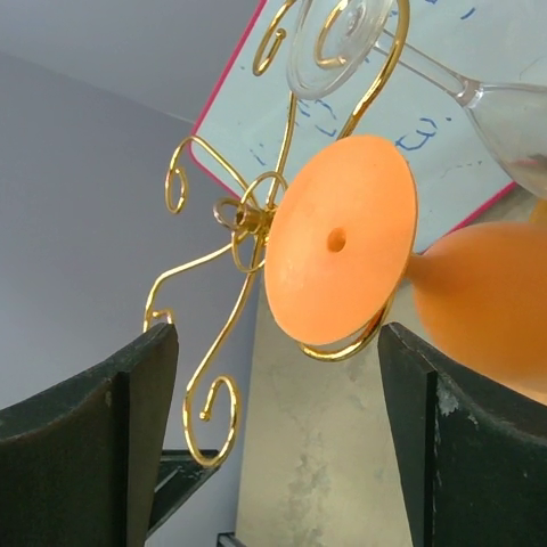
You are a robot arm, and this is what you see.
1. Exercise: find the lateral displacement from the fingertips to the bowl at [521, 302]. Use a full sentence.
Lining my fingers up with the bowl at [521, 302] takes a sideways move of 97 millimetres to the right.
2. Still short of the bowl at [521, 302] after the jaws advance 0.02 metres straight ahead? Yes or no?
Yes.
